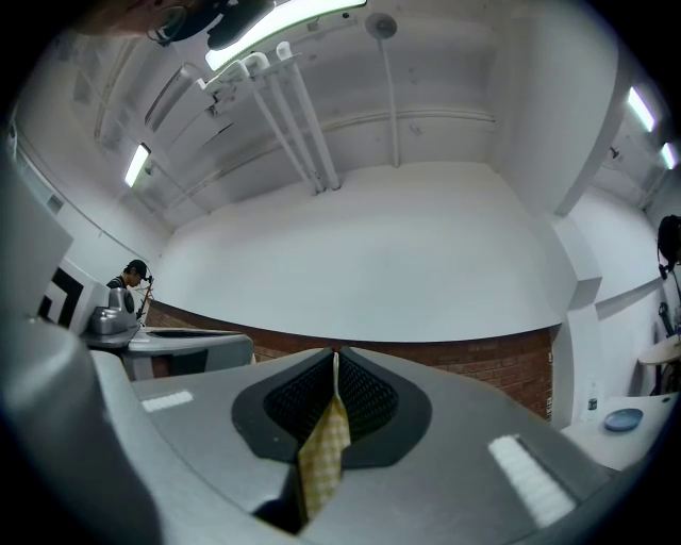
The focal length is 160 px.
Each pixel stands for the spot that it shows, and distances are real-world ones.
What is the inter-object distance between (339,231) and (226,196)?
81.04 inches

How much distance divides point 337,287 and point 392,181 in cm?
113.1

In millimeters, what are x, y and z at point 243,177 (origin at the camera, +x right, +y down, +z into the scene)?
(-1257, -1204, 1765)

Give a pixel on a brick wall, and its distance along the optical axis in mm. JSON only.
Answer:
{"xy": [469, 366], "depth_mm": 708}

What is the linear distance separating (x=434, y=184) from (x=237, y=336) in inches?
65.81

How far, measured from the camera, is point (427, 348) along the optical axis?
836 millimetres

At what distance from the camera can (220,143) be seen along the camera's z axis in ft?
4.503

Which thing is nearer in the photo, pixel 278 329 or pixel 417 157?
pixel 278 329

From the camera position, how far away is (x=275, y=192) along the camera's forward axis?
6.094 ft

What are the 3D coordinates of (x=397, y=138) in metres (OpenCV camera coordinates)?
(0.544, -1.205, 1.203)

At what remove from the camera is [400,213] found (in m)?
1.173

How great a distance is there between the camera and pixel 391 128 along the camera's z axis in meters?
1.186

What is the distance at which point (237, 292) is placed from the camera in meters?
1.262

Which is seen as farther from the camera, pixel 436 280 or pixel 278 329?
pixel 278 329

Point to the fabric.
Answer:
(321, 457)

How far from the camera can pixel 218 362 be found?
0.101m

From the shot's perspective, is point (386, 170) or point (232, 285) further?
point (386, 170)

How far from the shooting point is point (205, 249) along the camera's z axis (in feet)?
5.836

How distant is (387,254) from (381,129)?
4.067ft
